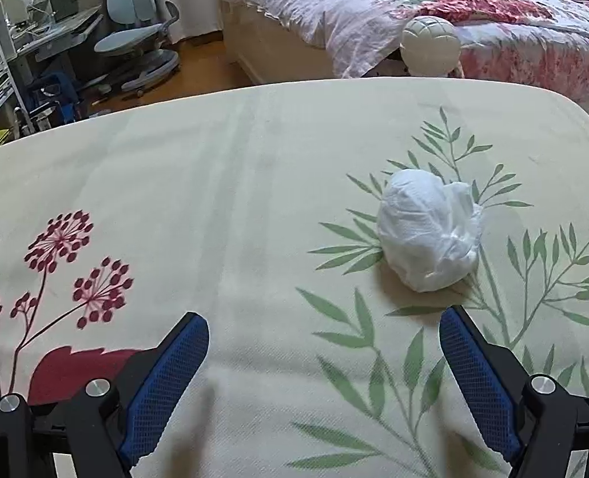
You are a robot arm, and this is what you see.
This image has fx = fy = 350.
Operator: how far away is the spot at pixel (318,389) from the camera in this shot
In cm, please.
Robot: 12.3 centimeters.
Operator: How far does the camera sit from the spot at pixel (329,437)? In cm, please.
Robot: 11.1 centimeters.
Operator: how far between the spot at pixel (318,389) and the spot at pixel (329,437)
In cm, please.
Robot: 1.9 centimeters.
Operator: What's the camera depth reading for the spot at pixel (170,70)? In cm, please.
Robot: 196.2 centimeters.
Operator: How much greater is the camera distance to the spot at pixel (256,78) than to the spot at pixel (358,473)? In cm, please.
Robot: 151.5 centimeters.
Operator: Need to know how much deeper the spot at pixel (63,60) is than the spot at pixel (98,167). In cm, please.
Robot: 156.7 centimeters.
